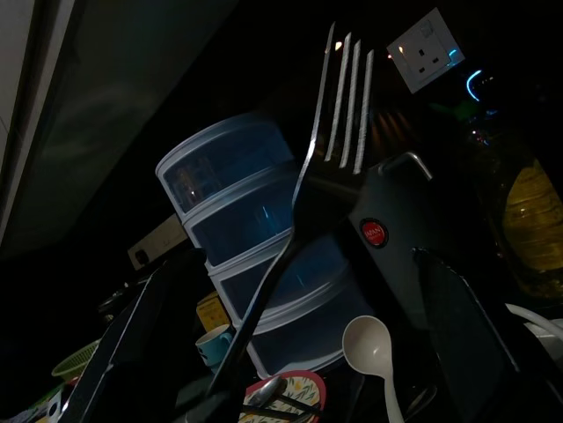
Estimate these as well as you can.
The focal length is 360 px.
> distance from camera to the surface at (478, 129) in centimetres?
42.5
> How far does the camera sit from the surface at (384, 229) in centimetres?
47.4
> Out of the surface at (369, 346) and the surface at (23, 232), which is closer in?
surface at (369, 346)
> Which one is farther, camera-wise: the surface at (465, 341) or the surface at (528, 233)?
surface at (528, 233)
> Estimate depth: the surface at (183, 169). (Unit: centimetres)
56.3
